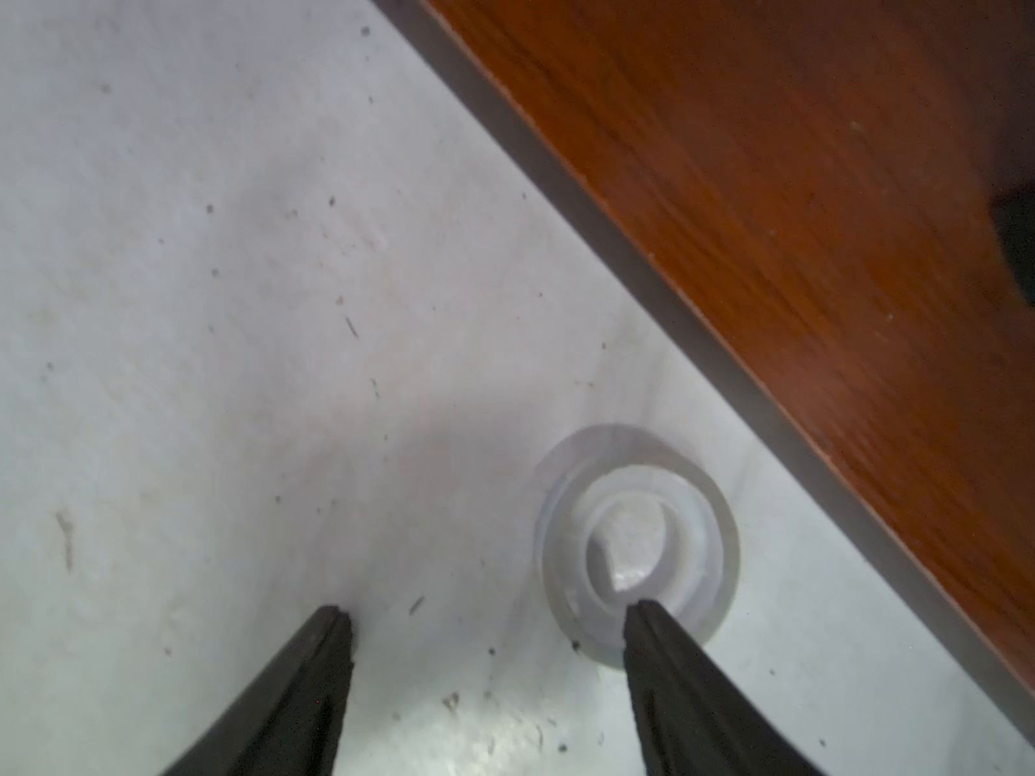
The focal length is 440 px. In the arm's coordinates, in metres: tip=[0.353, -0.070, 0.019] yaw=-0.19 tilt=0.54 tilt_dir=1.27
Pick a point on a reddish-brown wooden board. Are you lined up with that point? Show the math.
Reddish-brown wooden board: at (813, 201)
Where the gripper would land: (485, 612)
Gap right in the picture ≈ 0.073 m
Gap up in the picture ≈ 0.088 m
Picture right, in the arm's axes = (cos(yaw), sin(yaw)) = (cos(-0.19), sin(-0.19)) = (0.982, -0.189)
Picture up, in the arm's axes = (-sin(yaw), cos(yaw)) = (0.189, 0.982)
Move = gap right × picture right + gap up × picture up = 0.073 × (0.982, -0.189) + 0.088 × (0.189, 0.982) = (0.088, 0.073) m
New position = tip + move = (0.353, -0.070) + (0.088, 0.073) = (0.441, 0.003) m
Distance to move = √(0.088² + 0.073²) = 0.114 m
Lined up (within 0.02 m)? 0.114 ≥ 0.02, so no
